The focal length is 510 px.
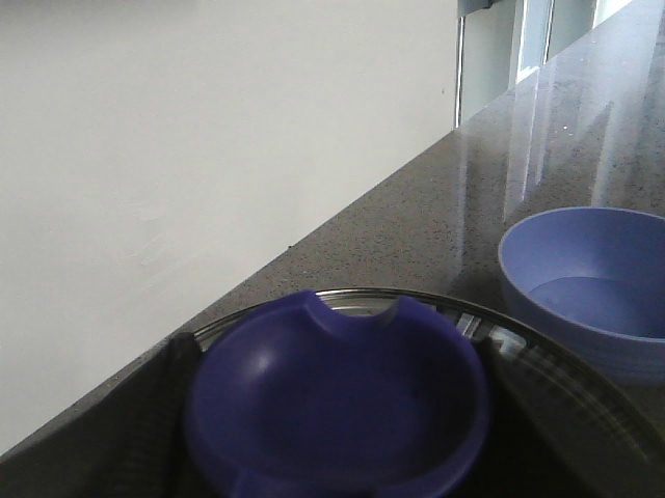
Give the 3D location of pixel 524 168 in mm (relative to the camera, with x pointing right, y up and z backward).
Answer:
(228, 72, -616)

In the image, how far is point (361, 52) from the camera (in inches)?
20.05

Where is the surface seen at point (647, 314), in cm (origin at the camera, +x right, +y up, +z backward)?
(22.6, -6.2, -37.1)

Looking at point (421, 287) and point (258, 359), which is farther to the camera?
point (421, 287)

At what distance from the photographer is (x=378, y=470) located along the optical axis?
0.09 m

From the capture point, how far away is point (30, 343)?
0.32m

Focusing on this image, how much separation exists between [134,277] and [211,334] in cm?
20.8

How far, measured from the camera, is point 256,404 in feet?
0.32

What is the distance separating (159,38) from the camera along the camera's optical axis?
333 mm

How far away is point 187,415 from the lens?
0.09m

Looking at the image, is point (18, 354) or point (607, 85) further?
point (607, 85)

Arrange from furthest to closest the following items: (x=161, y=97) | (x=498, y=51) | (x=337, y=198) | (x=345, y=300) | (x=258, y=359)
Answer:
1. (x=498, y=51)
2. (x=337, y=198)
3. (x=161, y=97)
4. (x=345, y=300)
5. (x=258, y=359)

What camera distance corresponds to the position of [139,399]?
8.1 centimetres

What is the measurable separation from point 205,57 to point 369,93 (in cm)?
21.9

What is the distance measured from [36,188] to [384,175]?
1.308 feet

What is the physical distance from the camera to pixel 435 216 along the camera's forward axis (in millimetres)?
538

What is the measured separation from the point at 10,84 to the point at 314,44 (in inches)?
9.89

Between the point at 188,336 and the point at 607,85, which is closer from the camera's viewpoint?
the point at 188,336

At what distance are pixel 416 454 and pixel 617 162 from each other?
62.4 centimetres

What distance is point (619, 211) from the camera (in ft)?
1.27

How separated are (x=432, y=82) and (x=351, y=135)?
17.4 cm

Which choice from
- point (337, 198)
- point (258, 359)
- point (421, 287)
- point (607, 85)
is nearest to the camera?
point (258, 359)

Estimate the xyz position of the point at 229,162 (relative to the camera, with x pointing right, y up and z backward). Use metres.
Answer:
(-0.083, 0.053, -0.410)
